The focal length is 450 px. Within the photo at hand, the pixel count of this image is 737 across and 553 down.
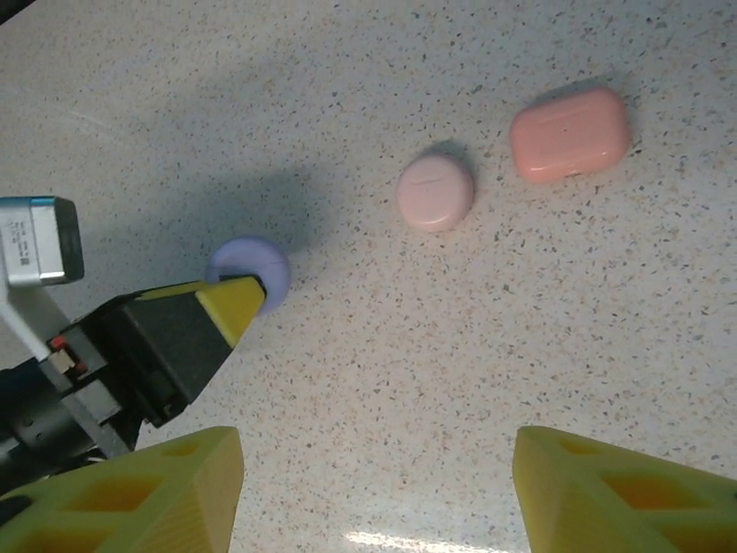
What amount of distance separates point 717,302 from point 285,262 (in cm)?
23.2

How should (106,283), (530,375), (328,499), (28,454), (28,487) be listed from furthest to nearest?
1. (106,283)
2. (328,499)
3. (530,375)
4. (28,454)
5. (28,487)

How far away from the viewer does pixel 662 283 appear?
0.235 meters

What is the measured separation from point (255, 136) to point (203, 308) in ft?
0.642

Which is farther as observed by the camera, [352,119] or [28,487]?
[352,119]

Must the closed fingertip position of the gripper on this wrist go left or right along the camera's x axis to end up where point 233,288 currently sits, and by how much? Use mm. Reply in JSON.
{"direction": "left", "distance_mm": 75}

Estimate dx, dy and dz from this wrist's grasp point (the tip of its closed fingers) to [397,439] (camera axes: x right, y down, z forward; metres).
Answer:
(0.017, 0.070, 0.206)

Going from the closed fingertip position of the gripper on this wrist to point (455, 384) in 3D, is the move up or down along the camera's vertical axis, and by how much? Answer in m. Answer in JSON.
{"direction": "down", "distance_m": 0.030}

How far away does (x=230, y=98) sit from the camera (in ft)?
1.270

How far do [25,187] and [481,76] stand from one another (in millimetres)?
546

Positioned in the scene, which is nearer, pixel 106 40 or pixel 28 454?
pixel 28 454

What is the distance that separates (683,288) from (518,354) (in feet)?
0.299

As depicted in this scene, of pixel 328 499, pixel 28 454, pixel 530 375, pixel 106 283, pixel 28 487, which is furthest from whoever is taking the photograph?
pixel 106 283

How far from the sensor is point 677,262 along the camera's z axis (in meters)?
0.233

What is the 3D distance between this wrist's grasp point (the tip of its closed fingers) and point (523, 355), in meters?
0.195

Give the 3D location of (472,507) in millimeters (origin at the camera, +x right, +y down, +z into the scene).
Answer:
(63, 138, 274)

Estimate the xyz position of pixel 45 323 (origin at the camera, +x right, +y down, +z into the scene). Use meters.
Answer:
(-0.157, 0.020, 0.216)

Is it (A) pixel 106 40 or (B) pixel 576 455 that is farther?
(A) pixel 106 40

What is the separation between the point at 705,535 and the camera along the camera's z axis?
0.058m

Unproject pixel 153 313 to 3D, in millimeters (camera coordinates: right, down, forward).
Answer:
(-105, 16, 217)

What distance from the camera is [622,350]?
242 mm

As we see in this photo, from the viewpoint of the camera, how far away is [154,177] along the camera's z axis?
0.428 m

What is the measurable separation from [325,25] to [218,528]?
1.175 feet

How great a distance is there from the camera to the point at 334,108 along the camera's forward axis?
1.106ft

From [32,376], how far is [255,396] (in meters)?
0.164

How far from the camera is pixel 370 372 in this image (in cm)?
31.1

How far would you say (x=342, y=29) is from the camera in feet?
1.109
